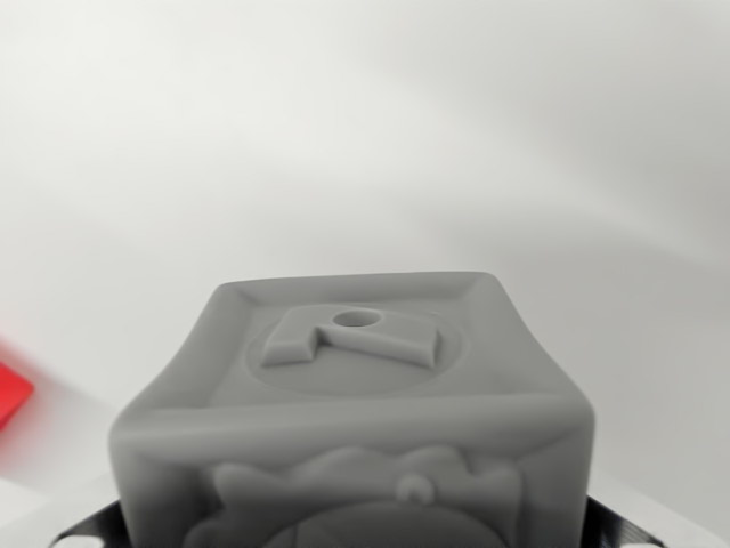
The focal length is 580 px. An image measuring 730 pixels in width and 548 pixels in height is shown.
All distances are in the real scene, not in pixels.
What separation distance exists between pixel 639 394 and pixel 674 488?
4.9cm

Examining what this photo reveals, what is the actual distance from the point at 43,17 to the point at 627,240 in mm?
222

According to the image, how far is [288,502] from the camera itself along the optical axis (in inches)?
2.81

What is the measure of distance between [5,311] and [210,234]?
0.089 meters

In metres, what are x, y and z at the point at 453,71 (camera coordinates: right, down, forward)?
(0.028, -0.071, 0.202)

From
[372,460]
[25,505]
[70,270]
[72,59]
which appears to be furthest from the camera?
[25,505]

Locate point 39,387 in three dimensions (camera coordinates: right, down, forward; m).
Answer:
(-0.137, 0.046, 0.238)

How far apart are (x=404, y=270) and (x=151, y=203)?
98 mm

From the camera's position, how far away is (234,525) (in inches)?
2.89

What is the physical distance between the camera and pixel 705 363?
0.232 meters

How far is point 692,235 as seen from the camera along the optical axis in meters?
0.217

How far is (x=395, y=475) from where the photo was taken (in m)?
0.070

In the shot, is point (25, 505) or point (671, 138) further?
point (25, 505)

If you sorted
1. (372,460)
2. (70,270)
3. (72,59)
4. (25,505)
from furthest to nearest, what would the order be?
(25,505)
(70,270)
(72,59)
(372,460)

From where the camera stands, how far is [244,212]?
21.7cm

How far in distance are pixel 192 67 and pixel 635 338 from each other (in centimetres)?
19.5

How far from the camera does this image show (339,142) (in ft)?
0.686

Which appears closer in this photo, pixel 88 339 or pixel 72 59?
pixel 72 59

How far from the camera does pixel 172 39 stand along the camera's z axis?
0.200 m

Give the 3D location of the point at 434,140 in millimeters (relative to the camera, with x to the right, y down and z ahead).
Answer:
(22, -49, 209)

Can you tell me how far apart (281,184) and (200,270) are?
46 millimetres

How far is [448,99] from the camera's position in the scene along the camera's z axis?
0.205 m

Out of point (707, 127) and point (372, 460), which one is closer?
point (372, 460)
